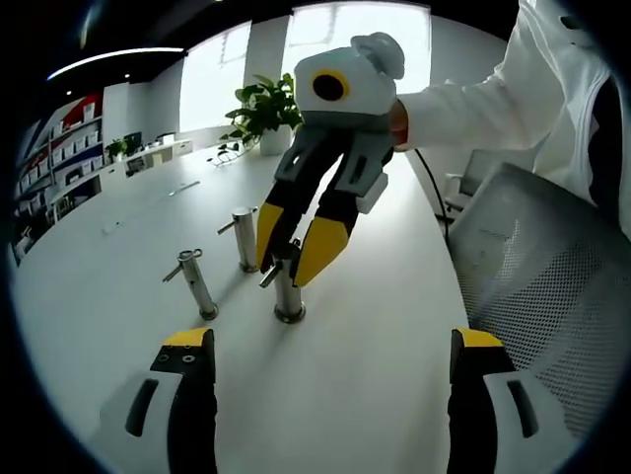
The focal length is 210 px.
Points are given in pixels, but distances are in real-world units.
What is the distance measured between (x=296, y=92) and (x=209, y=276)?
19.4cm

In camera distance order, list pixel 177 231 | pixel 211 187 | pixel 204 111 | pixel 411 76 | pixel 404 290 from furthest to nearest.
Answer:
pixel 204 111 → pixel 411 76 → pixel 211 187 → pixel 177 231 → pixel 404 290

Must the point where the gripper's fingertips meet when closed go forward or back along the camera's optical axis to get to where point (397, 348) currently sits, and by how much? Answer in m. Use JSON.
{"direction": "forward", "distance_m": 0.031}

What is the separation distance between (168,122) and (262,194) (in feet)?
15.34

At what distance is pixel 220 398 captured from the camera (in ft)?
0.32

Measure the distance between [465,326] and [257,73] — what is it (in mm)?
3180

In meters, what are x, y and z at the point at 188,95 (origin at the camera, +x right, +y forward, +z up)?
(-2.579, 2.459, 2.690)

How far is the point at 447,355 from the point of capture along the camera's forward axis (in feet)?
0.45

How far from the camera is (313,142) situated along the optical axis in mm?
159

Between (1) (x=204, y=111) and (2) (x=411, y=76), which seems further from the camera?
(1) (x=204, y=111)

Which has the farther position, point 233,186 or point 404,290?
point 233,186

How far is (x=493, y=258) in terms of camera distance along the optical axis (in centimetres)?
20.7

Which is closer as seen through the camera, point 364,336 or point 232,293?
point 364,336

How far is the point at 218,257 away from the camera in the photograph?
0.728ft

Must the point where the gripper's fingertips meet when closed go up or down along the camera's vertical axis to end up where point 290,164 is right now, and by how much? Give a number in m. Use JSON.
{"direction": "up", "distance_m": 0.121}

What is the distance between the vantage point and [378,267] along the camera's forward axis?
233 mm

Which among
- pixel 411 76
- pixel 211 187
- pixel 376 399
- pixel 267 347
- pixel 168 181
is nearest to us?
pixel 376 399

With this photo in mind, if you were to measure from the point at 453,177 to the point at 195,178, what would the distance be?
1.93 metres

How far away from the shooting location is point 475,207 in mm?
261

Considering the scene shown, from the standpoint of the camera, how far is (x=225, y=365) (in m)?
0.12

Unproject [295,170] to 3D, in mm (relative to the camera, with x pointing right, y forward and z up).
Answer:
(-26, 154, 55)

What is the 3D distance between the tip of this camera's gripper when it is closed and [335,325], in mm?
49

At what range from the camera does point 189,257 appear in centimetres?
12.2

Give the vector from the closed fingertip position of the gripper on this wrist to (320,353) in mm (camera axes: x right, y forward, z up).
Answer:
(-10, 25, -25)

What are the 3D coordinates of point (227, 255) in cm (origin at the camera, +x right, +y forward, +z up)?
(-12.1, 22.7, -1.6)

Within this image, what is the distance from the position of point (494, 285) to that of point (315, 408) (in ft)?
0.74

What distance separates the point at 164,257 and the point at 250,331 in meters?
0.17
